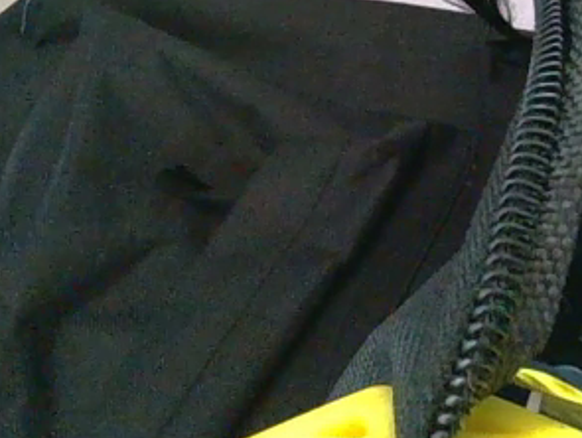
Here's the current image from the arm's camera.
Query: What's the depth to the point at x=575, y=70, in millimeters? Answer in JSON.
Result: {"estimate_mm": 88}
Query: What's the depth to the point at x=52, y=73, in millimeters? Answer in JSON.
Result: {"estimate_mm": 345}
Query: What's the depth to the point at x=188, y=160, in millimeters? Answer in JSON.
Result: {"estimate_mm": 322}
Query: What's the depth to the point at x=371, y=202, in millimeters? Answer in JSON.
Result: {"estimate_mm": 299}
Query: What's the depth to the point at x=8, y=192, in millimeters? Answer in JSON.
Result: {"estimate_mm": 316}
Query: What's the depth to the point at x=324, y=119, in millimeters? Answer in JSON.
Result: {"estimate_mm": 314}
